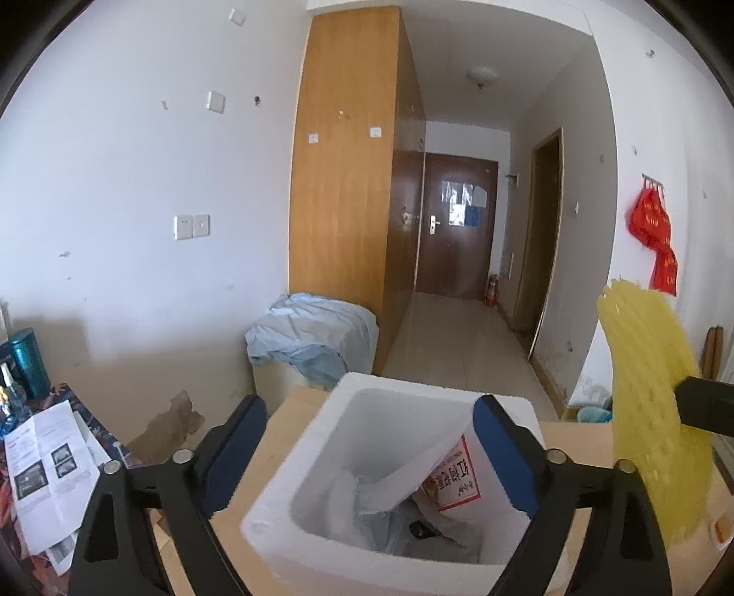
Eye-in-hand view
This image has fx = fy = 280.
<question>Could you estimate how far the white foam box at (294, 495) is from the camera?</question>
<answer>0.12 metres</answer>
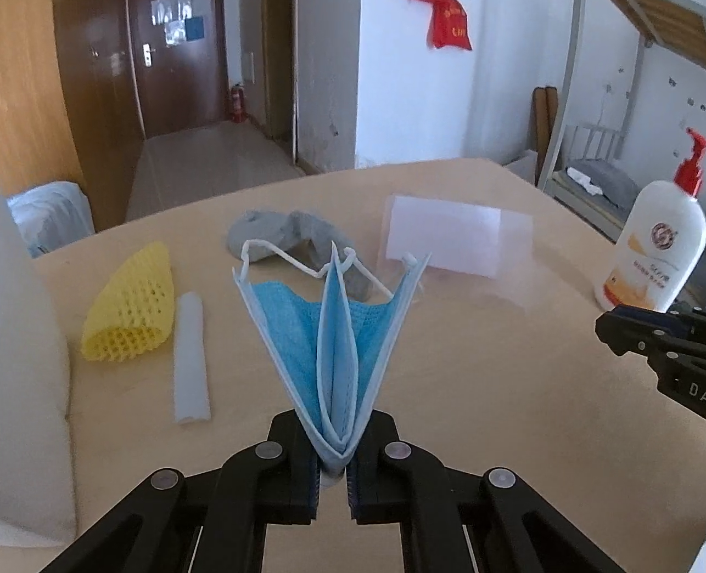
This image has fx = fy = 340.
<question>Could you estimate how far the wooden table at (493, 409) is from the camera?</question>
<answer>0.19 metres</answer>
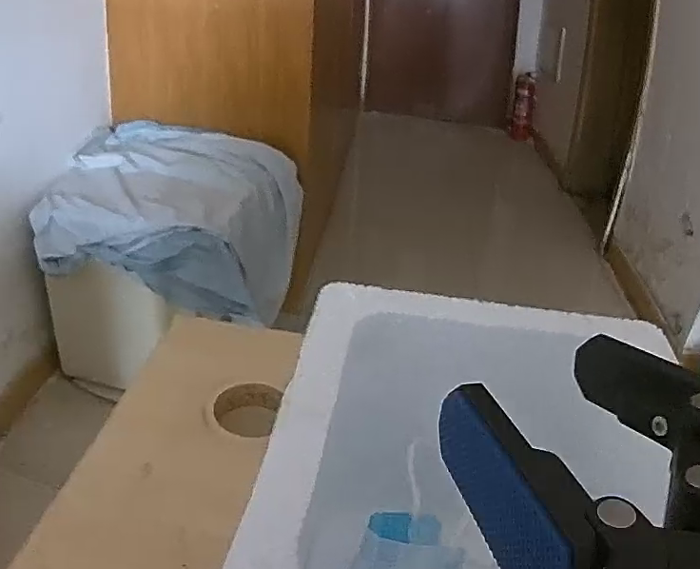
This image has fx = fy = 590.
<question>Could you estimate how far the surface at (320, 22) is from the camera?</question>
<answer>1.49 metres</answer>
